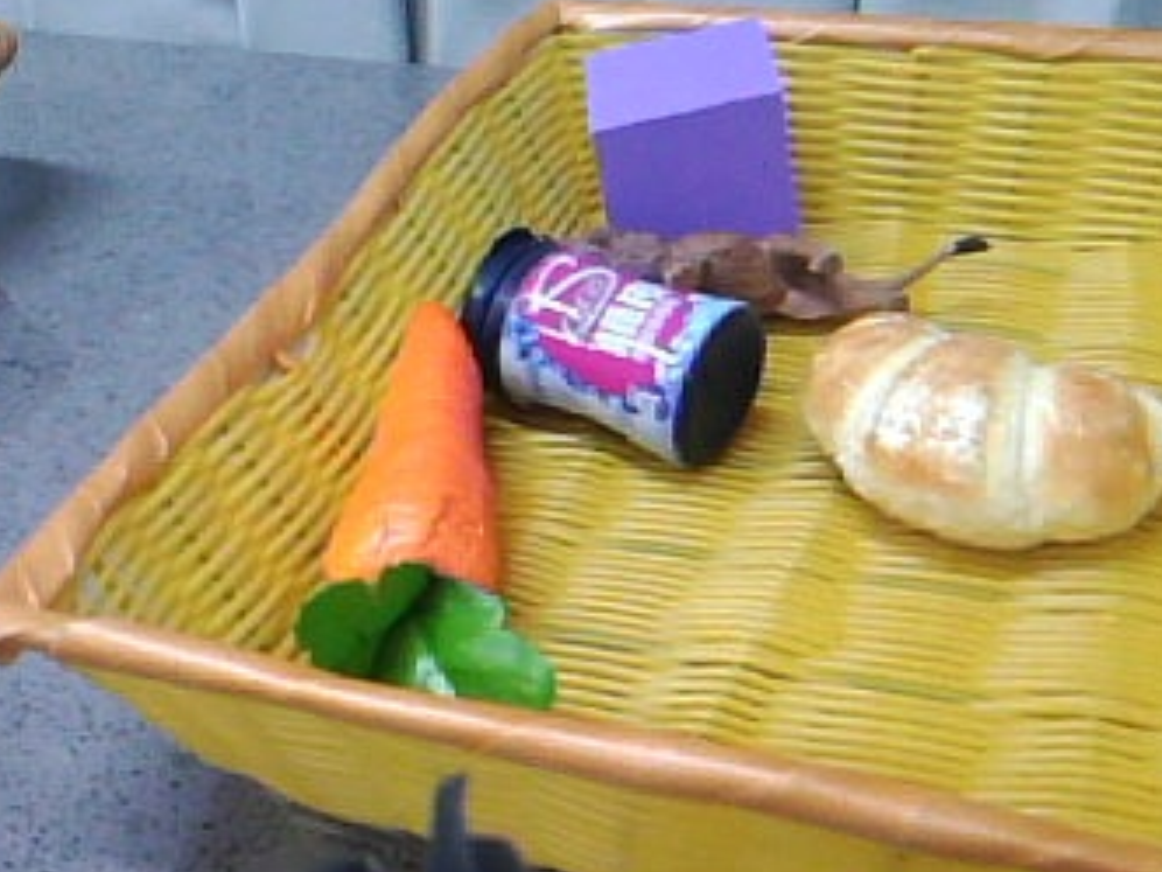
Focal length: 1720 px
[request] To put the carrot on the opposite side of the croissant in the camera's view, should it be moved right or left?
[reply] Right
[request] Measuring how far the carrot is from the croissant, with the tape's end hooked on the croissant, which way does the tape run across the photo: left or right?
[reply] Left
